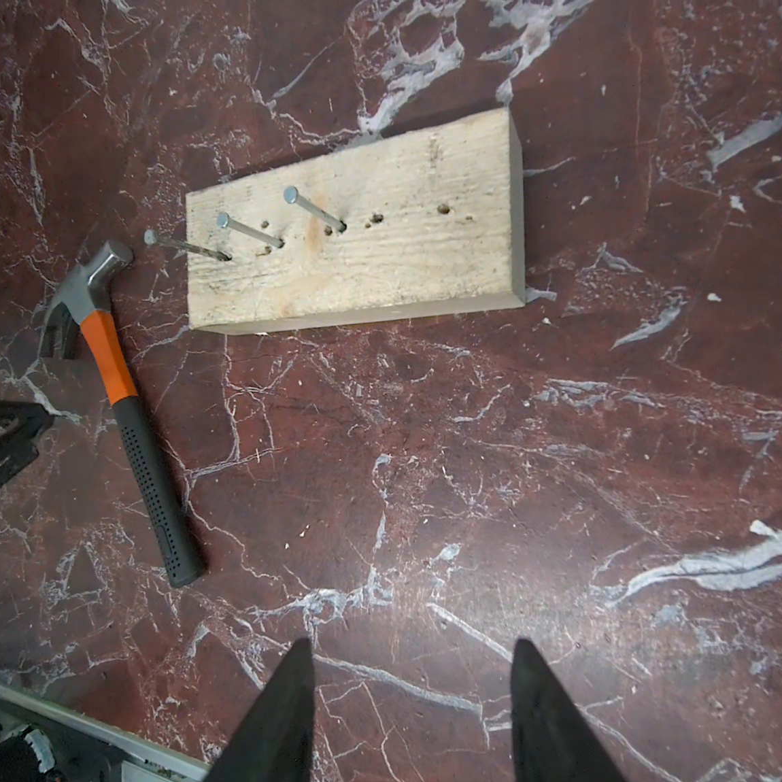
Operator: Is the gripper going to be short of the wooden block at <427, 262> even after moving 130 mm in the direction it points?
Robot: yes
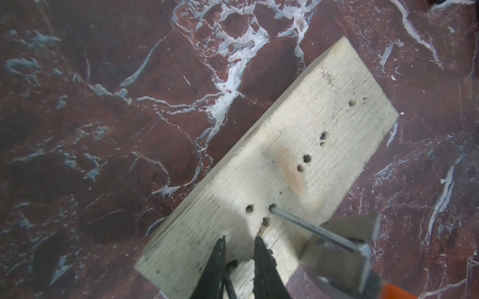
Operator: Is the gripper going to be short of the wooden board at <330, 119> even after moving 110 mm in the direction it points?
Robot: no
